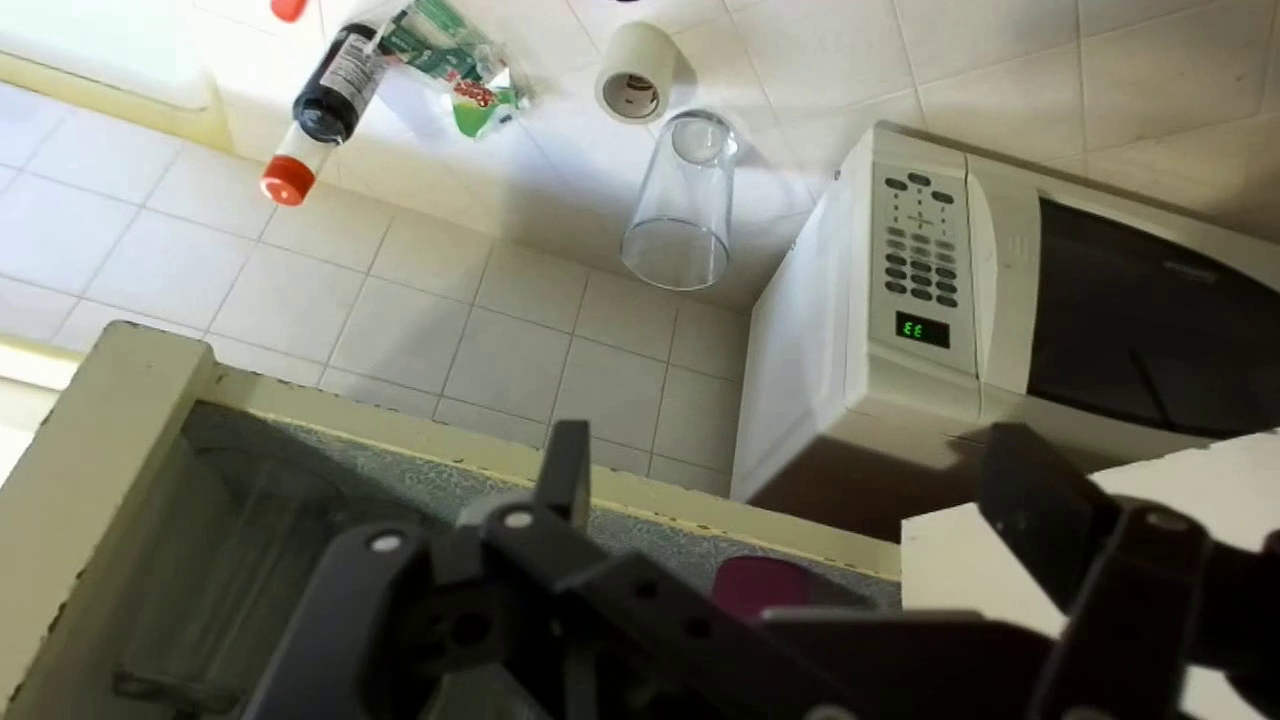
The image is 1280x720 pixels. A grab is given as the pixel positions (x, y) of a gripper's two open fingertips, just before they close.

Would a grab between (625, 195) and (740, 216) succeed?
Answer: Yes

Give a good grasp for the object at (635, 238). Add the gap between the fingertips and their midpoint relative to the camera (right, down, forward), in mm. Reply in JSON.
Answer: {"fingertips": [[625, 206], [734, 241]], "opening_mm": 90, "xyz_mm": [28, -108, 573]}

